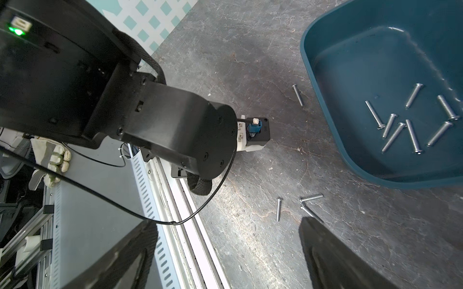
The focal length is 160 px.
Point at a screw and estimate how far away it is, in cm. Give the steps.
Position in the image: (381, 124)
Edge pixels: (370, 103), (382, 128)
Apparent size = √((382 - 370)² + (128 - 103)²) = 28 px
Real size ≈ 3.8 cm
Depth = focal length × real size / apparent size = 160 × 3.8 / 28 = 21.7 cm
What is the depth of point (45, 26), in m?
0.09
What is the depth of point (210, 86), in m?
0.41
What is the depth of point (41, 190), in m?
0.63
